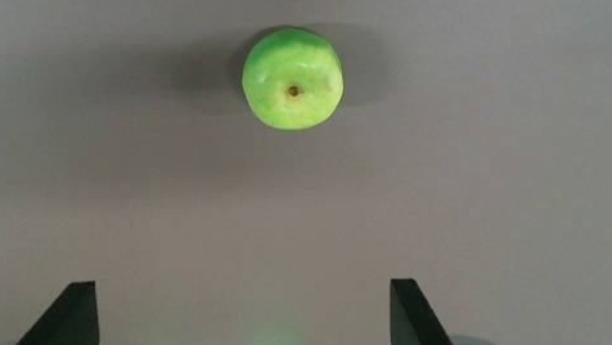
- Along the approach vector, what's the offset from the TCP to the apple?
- 224 millimetres
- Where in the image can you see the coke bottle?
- I'd need a view that shows the coke bottle, and this one doesn't.
